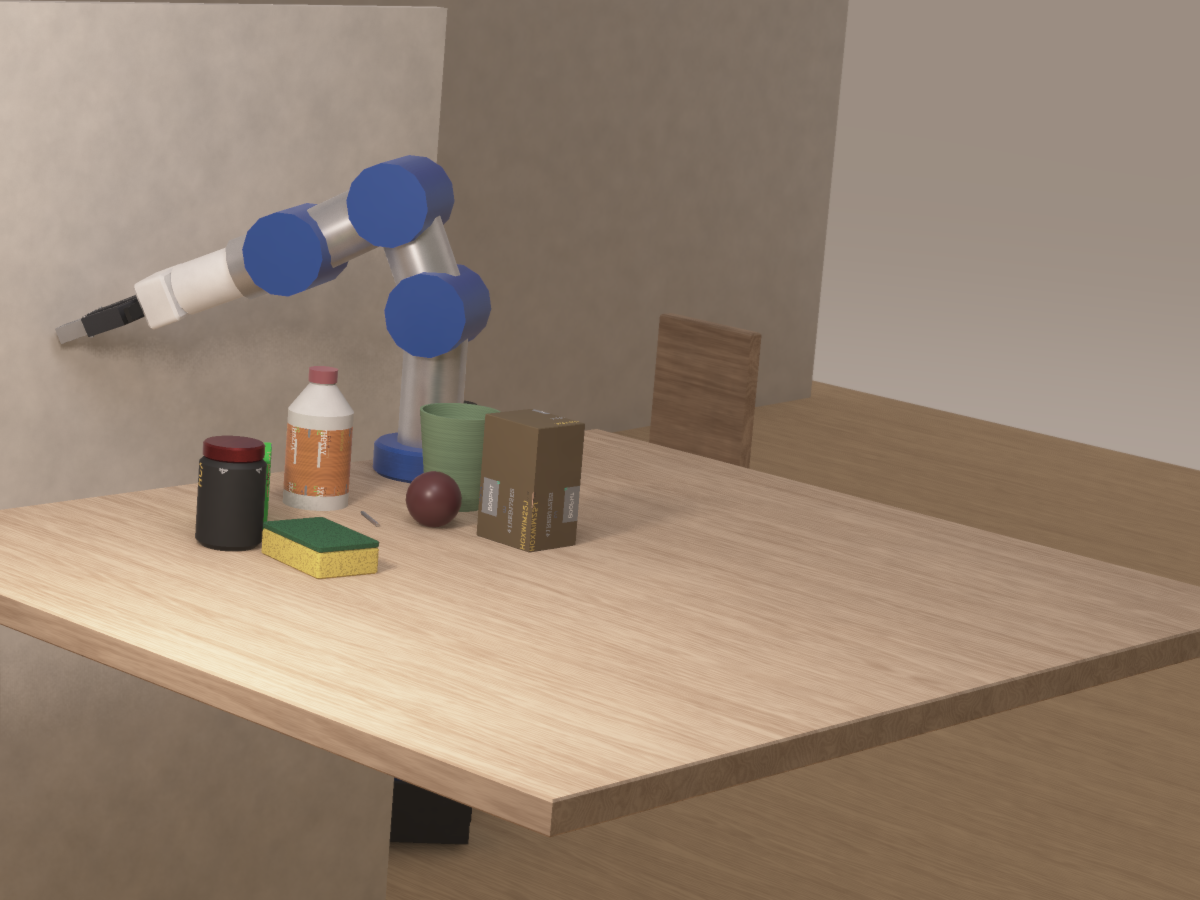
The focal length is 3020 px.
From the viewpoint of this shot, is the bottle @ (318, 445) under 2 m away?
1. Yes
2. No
2

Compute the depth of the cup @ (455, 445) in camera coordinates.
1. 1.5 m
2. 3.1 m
2

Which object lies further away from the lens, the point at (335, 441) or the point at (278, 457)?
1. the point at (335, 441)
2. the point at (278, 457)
2

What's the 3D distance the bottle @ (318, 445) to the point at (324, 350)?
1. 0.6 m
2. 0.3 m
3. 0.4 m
1

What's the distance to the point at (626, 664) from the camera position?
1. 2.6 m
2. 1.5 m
1

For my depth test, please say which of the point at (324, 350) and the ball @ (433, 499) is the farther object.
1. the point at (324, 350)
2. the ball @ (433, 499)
1

